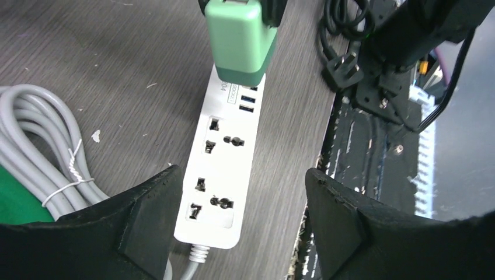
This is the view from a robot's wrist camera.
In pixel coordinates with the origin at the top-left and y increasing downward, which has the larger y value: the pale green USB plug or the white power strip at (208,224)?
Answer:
the white power strip
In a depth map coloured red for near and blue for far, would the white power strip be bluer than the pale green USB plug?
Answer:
yes
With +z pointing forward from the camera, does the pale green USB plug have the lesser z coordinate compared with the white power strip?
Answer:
yes
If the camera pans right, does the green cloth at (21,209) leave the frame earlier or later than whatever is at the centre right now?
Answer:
earlier
